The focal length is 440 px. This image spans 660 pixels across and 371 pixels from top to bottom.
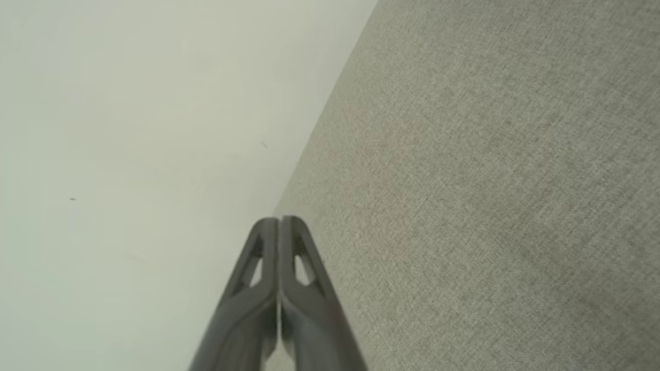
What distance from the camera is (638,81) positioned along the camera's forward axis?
170mm

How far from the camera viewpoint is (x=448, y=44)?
0.288 m

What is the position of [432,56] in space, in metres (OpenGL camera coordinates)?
(0.067, 0.085, -0.299)

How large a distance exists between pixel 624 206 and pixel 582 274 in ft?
0.091

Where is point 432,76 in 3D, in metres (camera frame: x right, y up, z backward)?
(0.065, 0.070, -0.290)

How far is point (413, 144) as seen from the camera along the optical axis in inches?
11.11

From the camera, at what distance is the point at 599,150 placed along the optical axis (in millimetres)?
173

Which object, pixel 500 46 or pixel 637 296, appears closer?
pixel 637 296

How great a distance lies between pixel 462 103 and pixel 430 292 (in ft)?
0.353

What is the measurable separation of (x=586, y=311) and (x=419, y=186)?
0.390 ft

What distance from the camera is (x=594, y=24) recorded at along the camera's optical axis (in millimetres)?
196

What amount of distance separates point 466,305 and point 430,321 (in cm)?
2.3

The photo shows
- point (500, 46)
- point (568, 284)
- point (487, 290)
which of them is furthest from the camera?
point (500, 46)

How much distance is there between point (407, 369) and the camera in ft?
0.709

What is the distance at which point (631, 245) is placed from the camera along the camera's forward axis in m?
0.152

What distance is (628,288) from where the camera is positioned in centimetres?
14.8

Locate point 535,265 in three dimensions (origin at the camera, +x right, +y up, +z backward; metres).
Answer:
(0.082, -0.032, -0.178)

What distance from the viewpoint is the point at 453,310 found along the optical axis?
0.675 feet

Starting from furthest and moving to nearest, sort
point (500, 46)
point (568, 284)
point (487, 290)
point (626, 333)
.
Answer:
point (500, 46) → point (487, 290) → point (568, 284) → point (626, 333)

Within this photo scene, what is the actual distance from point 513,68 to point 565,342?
13.5cm

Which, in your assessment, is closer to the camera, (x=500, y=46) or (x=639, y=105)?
(x=639, y=105)

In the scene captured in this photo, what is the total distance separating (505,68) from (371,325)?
0.517 ft

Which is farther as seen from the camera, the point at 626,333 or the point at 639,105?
the point at 639,105
